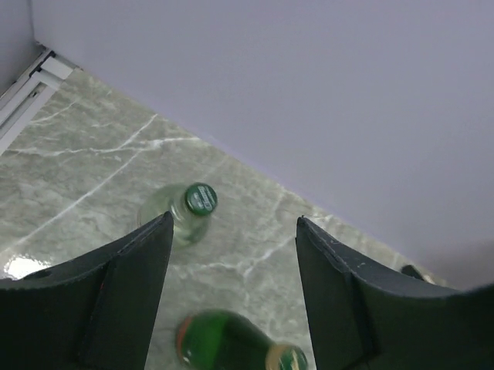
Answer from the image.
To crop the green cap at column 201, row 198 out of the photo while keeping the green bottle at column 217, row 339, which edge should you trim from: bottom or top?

top

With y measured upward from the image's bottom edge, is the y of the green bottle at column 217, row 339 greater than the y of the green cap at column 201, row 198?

no

